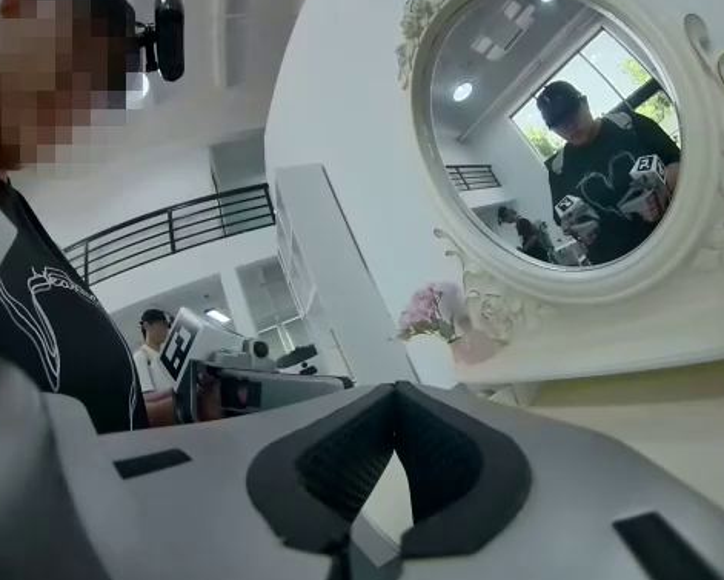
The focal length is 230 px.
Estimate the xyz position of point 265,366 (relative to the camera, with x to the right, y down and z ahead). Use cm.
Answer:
(-10.0, 7.9, 23.2)

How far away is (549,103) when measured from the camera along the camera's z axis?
23.9 cm

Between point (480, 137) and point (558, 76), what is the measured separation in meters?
0.194

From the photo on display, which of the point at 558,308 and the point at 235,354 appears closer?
the point at 235,354

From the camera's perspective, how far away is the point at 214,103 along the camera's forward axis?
10.556ft

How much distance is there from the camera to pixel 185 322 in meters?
0.200

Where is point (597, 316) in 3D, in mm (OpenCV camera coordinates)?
(378, 52, 268)

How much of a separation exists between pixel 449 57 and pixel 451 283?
21.71 inches

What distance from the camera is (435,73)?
0.388 metres

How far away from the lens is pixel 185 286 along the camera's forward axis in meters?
2.772

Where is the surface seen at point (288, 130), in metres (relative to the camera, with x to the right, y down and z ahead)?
(-0.612, -1.229, 1.570)

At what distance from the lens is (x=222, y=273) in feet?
9.471

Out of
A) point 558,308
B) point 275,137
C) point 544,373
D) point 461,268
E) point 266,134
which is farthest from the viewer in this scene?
point 266,134

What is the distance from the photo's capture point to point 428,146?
48.3 centimetres

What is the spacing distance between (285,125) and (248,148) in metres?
2.710

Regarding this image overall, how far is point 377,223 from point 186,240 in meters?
3.366

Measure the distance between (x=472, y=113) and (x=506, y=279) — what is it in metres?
0.356

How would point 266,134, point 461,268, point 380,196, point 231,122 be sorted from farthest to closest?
point 231,122, point 266,134, point 380,196, point 461,268

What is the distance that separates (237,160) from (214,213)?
1.110 m

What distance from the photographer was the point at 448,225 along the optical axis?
0.501 metres

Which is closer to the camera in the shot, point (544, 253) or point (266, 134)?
point (544, 253)

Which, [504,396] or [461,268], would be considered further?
[461,268]

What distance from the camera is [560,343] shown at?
32.2 cm
